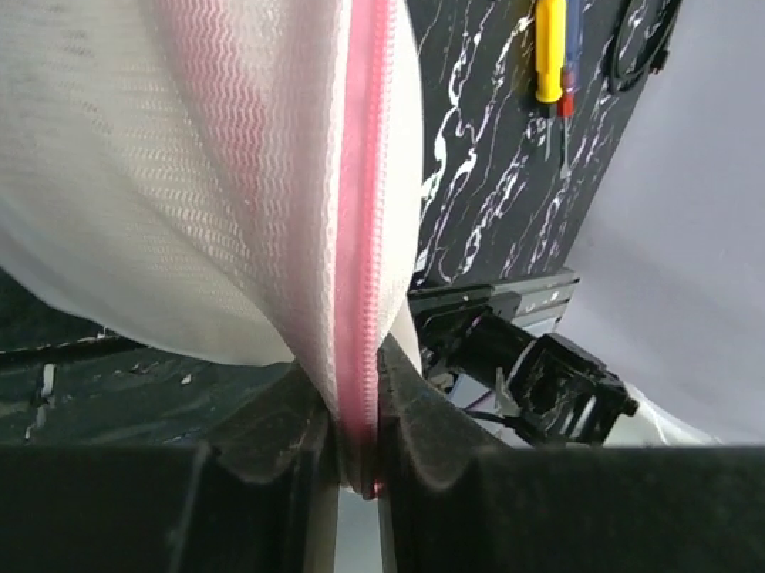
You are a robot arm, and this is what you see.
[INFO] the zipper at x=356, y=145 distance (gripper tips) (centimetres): 6.9
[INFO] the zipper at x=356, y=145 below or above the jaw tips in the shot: above
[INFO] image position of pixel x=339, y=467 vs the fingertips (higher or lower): lower
